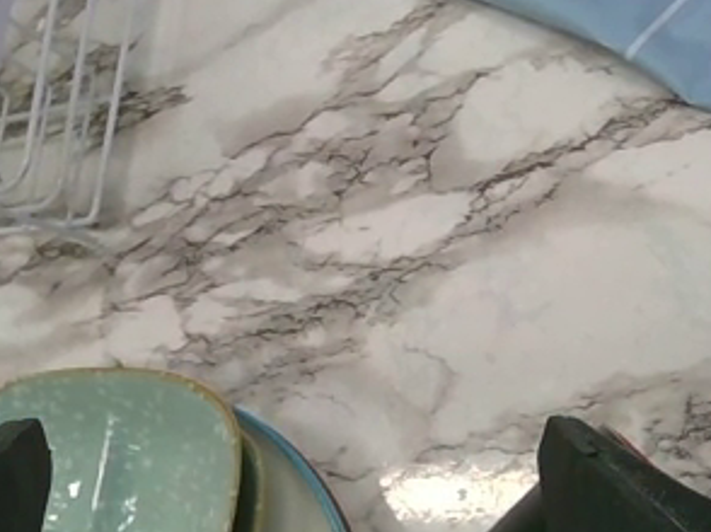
Q: The point at 422,233 to the point at 211,513, how far?
(1) 207 millimetres
(2) 140 millimetres
(3) 95 millimetres
A: (2) 140 millimetres
Q: Checking: how far is the point at 567,325 from my camera right now?
(1) 936 millimetres
(2) 348 millimetres
(3) 570 millimetres
(4) 1536 millimetres
A: (2) 348 millimetres
Q: What is the depth value of the point at 211,513?
(1) 220 millimetres
(2) 322 millimetres
(3) 150 millimetres
A: (2) 322 millimetres
Q: camera to the point at 177,317 distance pls
(1) 198 millimetres
(2) 427 millimetres
A: (2) 427 millimetres
Q: In this image, is the point at 160,463 over 500 millimetres away from the camera?
(1) No
(2) Yes
A: (1) No
Q: Give me the direct distance from the point at 119,390 to the point at 567,325.
(1) 64 millimetres
(2) 40 millimetres
(3) 168 millimetres
(4) 104 millimetres
A: (3) 168 millimetres
